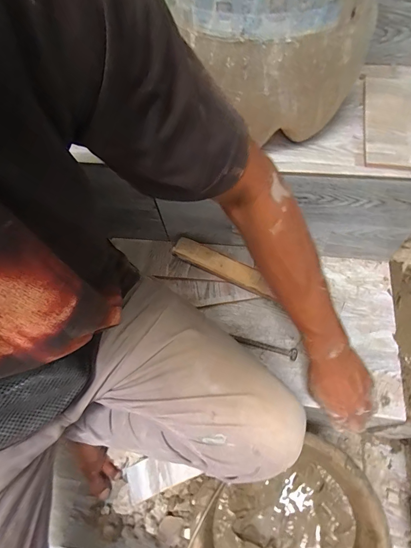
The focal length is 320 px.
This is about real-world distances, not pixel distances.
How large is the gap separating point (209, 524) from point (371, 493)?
0.748ft

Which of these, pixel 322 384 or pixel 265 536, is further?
pixel 265 536

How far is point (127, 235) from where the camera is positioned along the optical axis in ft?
2.009

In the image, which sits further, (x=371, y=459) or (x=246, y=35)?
(x=371, y=459)

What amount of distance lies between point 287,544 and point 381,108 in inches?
26.18

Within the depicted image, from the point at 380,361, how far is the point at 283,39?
0.440m

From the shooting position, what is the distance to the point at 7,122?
0.177 m

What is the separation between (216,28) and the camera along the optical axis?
314mm

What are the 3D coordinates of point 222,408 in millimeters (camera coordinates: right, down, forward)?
(20, 154, 359)

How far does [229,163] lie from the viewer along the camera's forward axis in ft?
0.911

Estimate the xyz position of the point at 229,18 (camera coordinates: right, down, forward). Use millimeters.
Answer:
(23, -238, 301)

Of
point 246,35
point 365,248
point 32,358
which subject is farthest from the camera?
point 365,248

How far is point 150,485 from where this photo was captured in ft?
1.786

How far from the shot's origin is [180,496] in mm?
542

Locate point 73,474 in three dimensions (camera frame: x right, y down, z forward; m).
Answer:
(-0.256, 0.391, 0.611)

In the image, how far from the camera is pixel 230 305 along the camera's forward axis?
1.775ft

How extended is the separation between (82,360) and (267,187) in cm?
29.0

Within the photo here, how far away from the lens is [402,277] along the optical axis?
1.806ft

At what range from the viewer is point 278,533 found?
0.469 metres

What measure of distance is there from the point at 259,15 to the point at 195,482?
2.146ft

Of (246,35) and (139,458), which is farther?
(139,458)

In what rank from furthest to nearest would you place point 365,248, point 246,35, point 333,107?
point 365,248, point 333,107, point 246,35

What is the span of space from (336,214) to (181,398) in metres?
0.341
